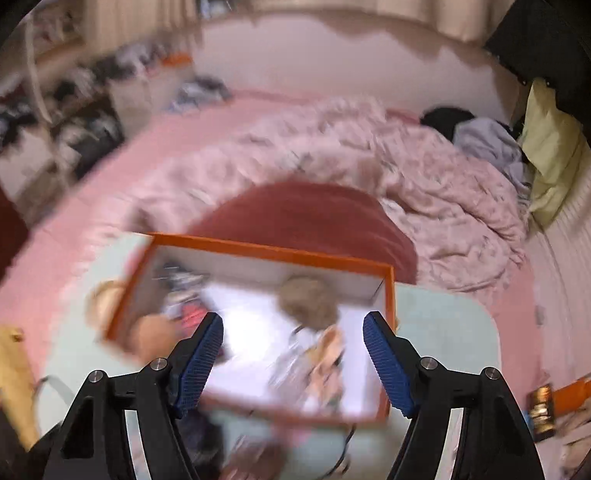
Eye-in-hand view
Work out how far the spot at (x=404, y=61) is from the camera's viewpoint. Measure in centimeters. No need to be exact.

84 cm

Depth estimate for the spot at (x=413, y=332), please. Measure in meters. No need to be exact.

0.23 m

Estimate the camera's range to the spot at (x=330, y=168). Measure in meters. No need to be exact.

0.48 m

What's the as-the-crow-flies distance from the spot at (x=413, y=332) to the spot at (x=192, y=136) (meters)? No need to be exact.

0.83 m

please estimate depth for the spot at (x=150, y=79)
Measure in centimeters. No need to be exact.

93 cm

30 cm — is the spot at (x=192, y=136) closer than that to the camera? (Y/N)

N

